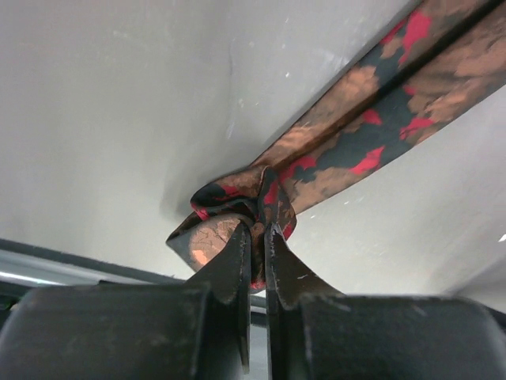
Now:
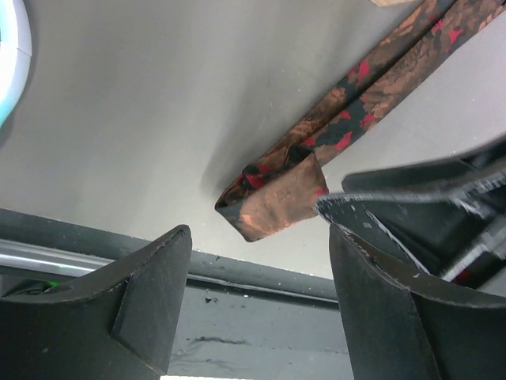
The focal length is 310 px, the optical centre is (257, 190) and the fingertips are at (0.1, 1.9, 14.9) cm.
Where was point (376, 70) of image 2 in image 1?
[446, 28]
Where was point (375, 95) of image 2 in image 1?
[438, 80]
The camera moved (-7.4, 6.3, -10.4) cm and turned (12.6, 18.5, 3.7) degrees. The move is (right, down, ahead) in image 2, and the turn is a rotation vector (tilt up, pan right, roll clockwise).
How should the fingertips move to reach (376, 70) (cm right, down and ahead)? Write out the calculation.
In image 1: (446, 28)
Lens distortion: small
With the camera's turn undone = (446, 28) rotated by (-12.6, -18.5, -3.7) degrees = (312, 114)
Disparity in x = 312 - 376 = -64 px
Pixels from centre = 312 - 257 = 55 px
Depth = (focal length * move right - pixels from centre * move ahead) / disparity = (310 * (-7.4) - 55 * (-10.4)) / (-64) = (-2294 - (-572)) / (-64) = -1722 / (-64) = 26.9 cm
Right of the camera: about 10.5 cm
Down from the camera: about -10.5 cm
From the fingertips = (right, down, depth) - fingertips = (10.5, -10.5, 26.9) - (0.1, 1.9, 14.9) = (10.4, -12.4, 12.0) cm
Between the fingers? no
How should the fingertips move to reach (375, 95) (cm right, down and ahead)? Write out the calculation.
In image 1: (438, 80)
Lens distortion: small
With the camera's turn undone = (438, 80) rotated by (-12.6, -18.5, -3.7) degrees = (312, 154)
Disparity in x = 312 - 375 = -63 px
Pixels from centre = 312 - 257 = 55 px
Depth = (focal length * move right - pixels from centre * move ahead) / disparity = (310 * (-7.4) - 55 * (-10.4)) / (-63) = (-2294 - (-572)) / (-63) = -1722 / (-63) = 27.3 cm
Right of the camera: about 10.6 cm
Down from the camera: about -8.4 cm
From the fingertips = (right, down, depth) - fingertips = (10.6, -8.4, 27.3) - (0.1, 1.9, 14.9) = (10.5, -10.3, 12.4) cm
Between the fingers? no
